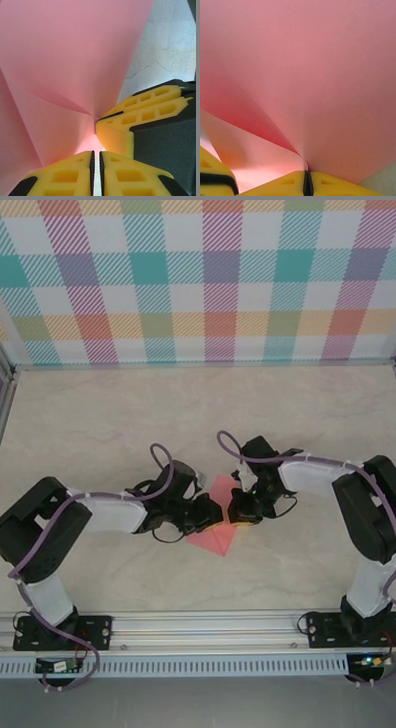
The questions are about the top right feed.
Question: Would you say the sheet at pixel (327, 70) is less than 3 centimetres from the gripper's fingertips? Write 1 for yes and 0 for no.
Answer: 0

